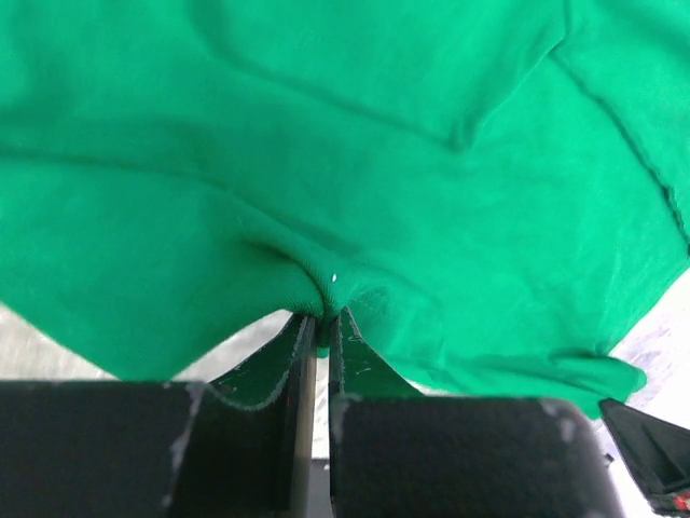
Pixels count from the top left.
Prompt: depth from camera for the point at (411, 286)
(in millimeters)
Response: ~277 millimeters

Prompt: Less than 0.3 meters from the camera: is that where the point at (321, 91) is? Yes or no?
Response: yes

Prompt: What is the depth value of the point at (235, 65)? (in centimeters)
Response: ~17.8 centimeters

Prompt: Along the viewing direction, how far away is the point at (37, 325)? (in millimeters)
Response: ~187 millimeters

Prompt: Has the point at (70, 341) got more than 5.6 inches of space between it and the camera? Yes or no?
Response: yes

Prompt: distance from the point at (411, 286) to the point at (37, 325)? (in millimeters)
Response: ~203 millimeters

